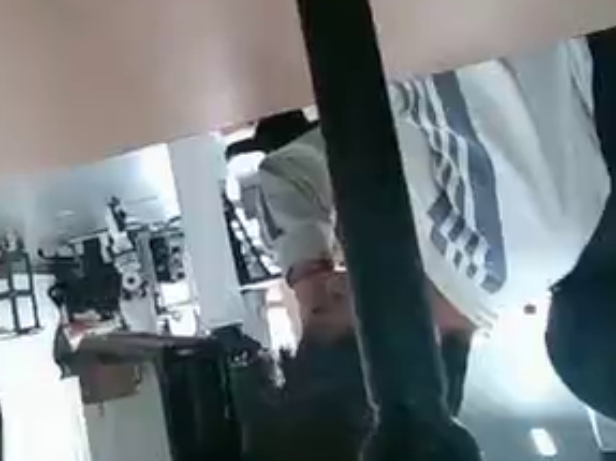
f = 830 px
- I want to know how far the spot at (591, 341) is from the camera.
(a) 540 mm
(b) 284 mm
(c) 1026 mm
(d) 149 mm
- (c) 1026 mm
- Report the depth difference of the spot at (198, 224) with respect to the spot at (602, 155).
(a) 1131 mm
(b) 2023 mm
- (b) 2023 mm
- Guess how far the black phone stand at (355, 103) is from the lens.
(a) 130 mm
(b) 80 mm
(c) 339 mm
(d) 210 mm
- (d) 210 mm
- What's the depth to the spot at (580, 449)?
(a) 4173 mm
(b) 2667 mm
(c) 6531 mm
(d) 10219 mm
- (c) 6531 mm
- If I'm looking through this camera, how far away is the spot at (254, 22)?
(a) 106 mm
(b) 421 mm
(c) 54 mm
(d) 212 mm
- (b) 421 mm
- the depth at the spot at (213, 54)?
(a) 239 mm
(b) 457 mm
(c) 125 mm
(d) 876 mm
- (b) 457 mm
